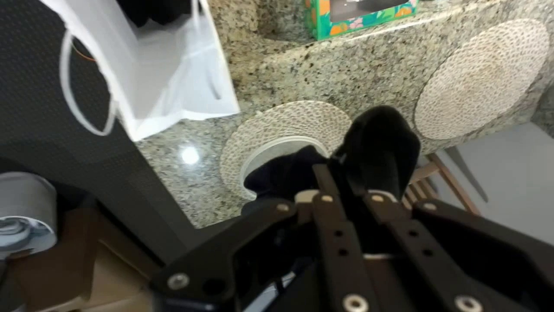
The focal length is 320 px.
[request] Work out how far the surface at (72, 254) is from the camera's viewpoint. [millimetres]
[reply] 1791mm
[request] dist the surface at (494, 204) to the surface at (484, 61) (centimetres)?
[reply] 68.2cm
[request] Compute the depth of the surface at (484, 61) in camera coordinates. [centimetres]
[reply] 86.1cm
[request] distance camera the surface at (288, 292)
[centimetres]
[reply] 8.5cm
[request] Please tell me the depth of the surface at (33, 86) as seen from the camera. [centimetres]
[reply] 142.7cm
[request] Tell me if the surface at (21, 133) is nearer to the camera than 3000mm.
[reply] yes
